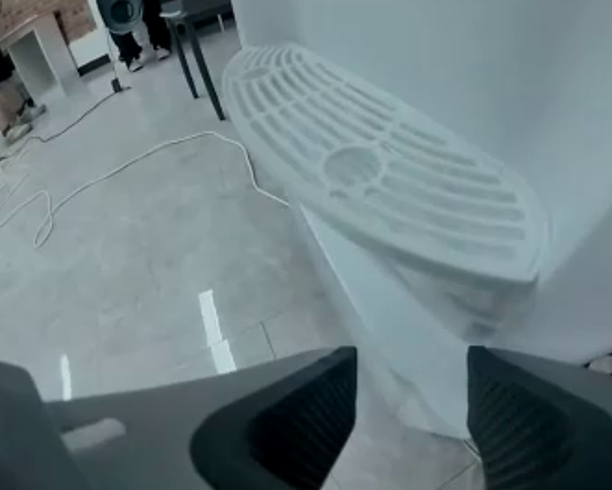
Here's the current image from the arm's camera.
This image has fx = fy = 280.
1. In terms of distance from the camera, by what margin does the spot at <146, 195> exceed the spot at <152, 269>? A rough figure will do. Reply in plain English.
It's 0.19 m farther away.
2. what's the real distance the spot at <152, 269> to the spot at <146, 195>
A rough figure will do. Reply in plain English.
0.31 m
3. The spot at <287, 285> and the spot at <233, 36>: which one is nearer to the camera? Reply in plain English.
Looks like the spot at <287, 285>.
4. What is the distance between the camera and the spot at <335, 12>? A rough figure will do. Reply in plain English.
The spot at <335, 12> sits about 0.12 m away.
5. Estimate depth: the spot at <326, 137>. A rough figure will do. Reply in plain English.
It's about 0.10 m away.
